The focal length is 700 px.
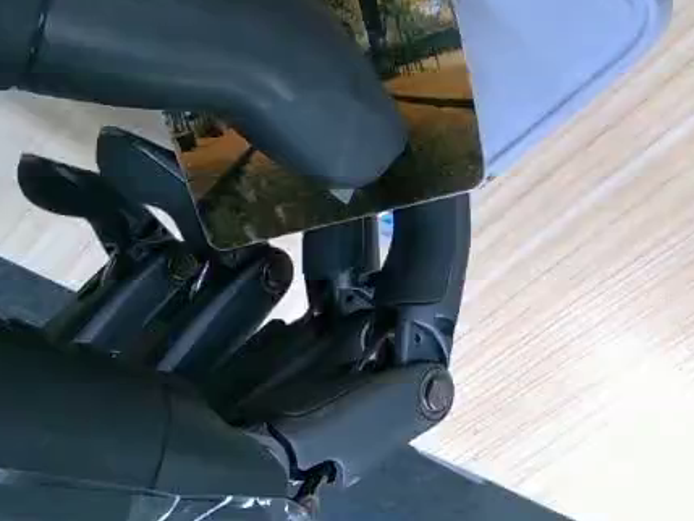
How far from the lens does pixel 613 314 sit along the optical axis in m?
0.226

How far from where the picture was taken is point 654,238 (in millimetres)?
203

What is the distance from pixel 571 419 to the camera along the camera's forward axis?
0.883ft

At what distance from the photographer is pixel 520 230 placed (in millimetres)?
195

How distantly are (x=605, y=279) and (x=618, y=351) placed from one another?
4.1 centimetres

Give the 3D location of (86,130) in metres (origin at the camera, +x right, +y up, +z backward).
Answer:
(-0.064, 0.032, -0.175)

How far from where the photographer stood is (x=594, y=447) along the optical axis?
0.286 meters

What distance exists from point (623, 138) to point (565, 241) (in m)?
0.036

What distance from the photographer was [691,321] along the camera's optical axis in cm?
23.2

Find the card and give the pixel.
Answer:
[435,99]

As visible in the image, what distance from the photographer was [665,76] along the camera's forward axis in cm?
16.5

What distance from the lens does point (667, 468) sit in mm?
305

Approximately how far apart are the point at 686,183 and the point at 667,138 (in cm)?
1.8

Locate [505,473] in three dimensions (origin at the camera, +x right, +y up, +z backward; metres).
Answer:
(0.067, -0.090, -0.295)
